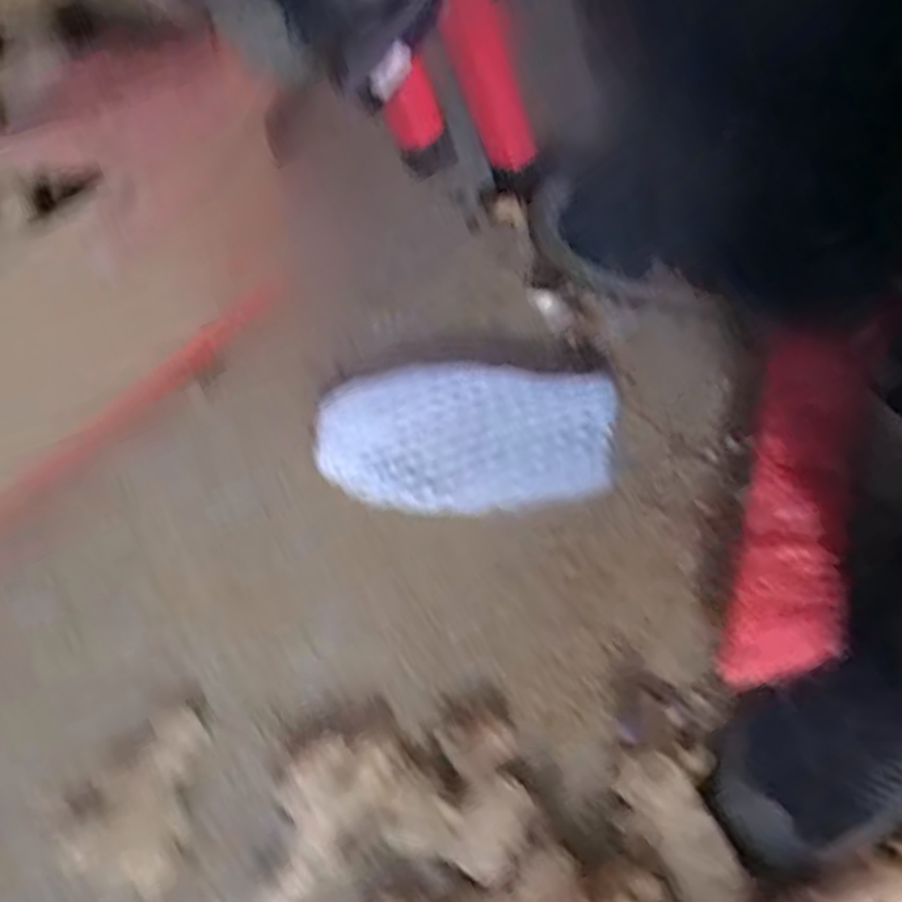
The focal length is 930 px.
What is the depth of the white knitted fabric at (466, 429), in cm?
62.3
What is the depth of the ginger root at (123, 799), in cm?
53.8
